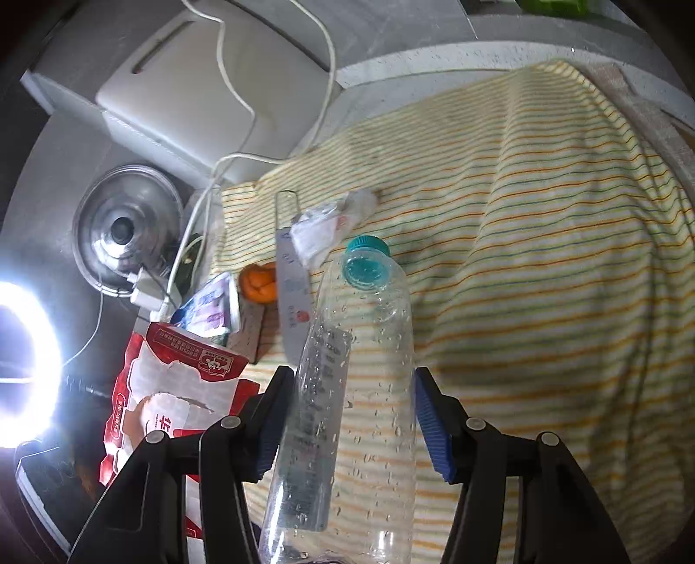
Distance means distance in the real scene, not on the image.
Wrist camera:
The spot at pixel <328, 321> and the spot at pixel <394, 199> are fourteen centimetres apart.
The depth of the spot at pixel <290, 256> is twenty-five centimetres.
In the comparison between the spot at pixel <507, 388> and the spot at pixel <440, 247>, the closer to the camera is the spot at pixel <507, 388>.
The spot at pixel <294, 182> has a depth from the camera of thirty-two centimetres.
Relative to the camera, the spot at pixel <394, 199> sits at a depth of twenty-two centimetres.
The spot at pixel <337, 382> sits eleven centimetres from the camera.
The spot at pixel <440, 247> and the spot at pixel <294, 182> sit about twenty-three centimetres from each other.
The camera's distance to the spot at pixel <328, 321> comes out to thirteen centimetres.
